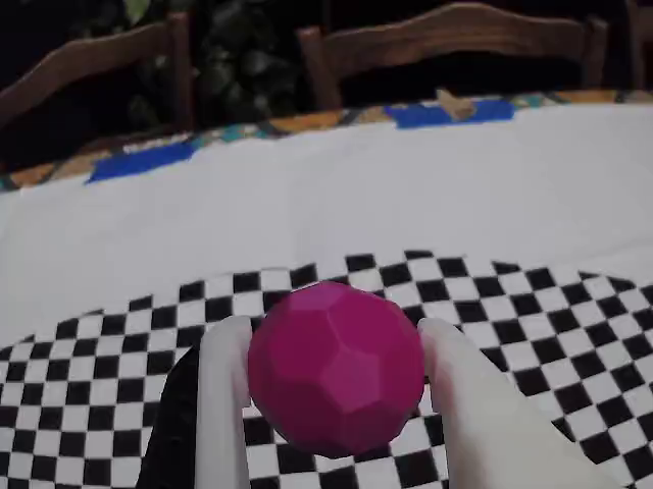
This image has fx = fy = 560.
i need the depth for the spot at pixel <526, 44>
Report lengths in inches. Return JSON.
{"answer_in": 24.3}

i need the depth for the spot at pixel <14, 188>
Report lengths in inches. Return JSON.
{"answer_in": 19.6}

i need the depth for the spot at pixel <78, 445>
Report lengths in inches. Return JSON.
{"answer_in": 10.7}

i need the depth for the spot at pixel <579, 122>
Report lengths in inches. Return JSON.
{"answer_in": 21.2}

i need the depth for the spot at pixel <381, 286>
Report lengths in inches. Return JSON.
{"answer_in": 14.4}

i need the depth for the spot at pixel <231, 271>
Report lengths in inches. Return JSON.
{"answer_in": 15.2}

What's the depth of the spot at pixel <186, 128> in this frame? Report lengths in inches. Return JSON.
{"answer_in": 29.7}

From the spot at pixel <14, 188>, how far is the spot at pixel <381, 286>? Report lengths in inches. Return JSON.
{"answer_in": 17.0}

